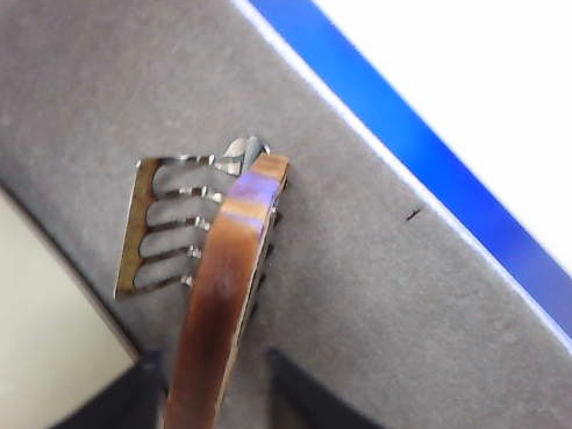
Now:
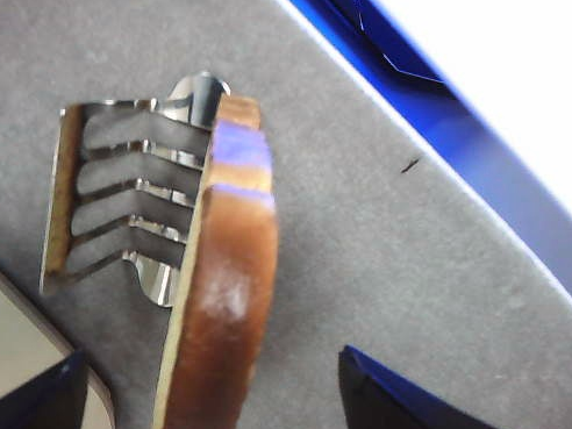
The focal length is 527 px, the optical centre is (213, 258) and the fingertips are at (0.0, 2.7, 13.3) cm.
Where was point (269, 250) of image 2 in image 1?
[250, 256]
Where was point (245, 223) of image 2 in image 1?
[236, 237]
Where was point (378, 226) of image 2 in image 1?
[387, 264]
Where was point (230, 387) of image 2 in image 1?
[217, 346]
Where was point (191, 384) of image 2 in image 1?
[192, 343]
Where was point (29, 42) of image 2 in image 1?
[125, 112]
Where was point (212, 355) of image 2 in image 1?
[205, 322]
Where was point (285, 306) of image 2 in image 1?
[311, 329]
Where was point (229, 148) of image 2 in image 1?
[243, 189]
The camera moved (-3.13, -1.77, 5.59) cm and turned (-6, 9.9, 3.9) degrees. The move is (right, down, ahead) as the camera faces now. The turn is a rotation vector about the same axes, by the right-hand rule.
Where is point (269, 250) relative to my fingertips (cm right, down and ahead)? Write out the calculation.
Match in image 1: (250, 256)
Lens distortion: small
With the camera's turn undone = (250, 256) rotated by (6, -9.9, -3.9) degrees = (156, 201)
Parallax in x = 156 - 269 = -113 px
Pixels from centre = 156 - 213 = -57 px
Depth = (focal length * move right - pixels from centre * move ahead) / parallax = (527 * (-3.13) - (-57) * 5.59) / (-113) = (-1649.51 - (-318.63)) / (-113) = -1330.88 / (-113) = 11.8 cm
Right of the camera = (x - centre x) * depth / focal length = (269 - 213) * 11.8 / 527 = 1.3 cm
Down from the camera = (y - centre y) * depth / focal length = (250 - 258) * 11.8 / 527 = -0.2 cm
From the fingertips = (right, down, depth) - fingertips = (1.3, -0.2, 11.8) - (0.0, 2.7, 13.3) = (1.3, -2.9, -1.5) cm
Is that point where the fingertips would close? no
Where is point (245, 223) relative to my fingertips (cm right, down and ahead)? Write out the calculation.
Match in image 1: (236, 237)
Lens distortion: small
With the camera's turn undone = (236, 237) rotated by (6, -9.9, -3.9) degrees = (141, 182)
Parallax in x = 141 - 245 = -104 px
Pixels from centre = 141 - 213 = -72 px
Depth = (focal length * move right - pixels from centre * move ahead) / parallax = (527 * (-3.13) - (-72) * 5.59) / (-104) = (-1649.51 - (-402.48)) / (-104) = -1247.03 / (-104) = 12.0 cm
Right of the camera = (x - centre x) * depth / focal length = (245 - 213) * 12.0 / 527 = 0.7 cm
Down from the camera = (y - centre y) * depth / focal length = (223 - 258) * 12.0 / 527 = -0.8 cm
From the fingertips = (right, down, depth) - fingertips = (0.7, -0.8, 12.0) - (0.0, 2.7, 13.3) = (0.7, -3.5, -1.3) cm
Is that point where the fingertips would close? no
